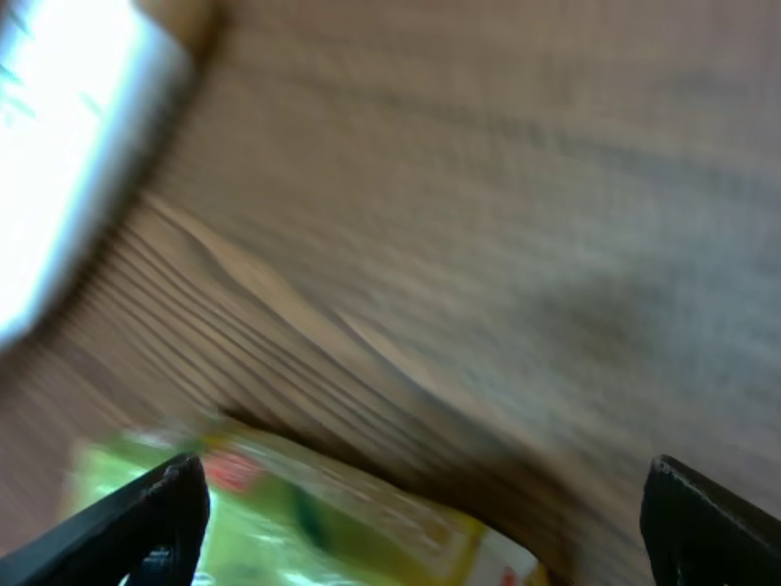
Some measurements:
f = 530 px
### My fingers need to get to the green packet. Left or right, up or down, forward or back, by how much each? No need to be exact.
Should be 3cm to the left, 4cm down and 3cm forward.

